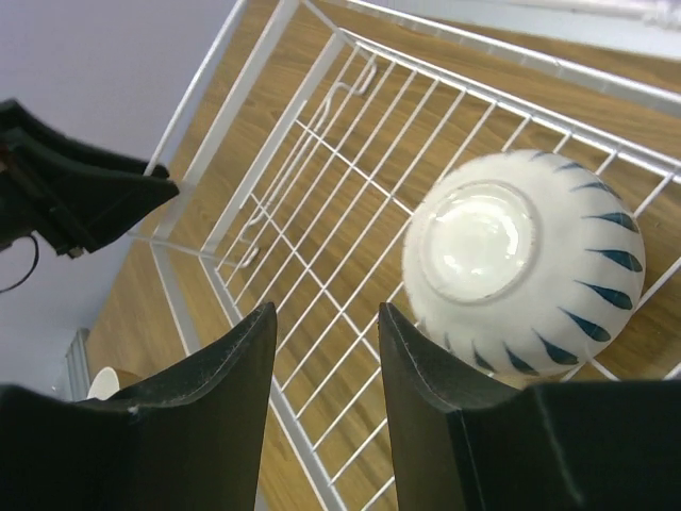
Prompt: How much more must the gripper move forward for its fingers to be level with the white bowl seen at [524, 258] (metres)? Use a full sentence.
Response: Only counting the approach direction, the white bowl seen at [524, 258] is forward of the fingertip plane by 0.027 m.

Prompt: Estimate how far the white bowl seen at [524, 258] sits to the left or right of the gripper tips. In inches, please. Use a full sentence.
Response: Measured sideways from the fingers, the position of the white bowl seen at [524, 258] is 3.1 in right.

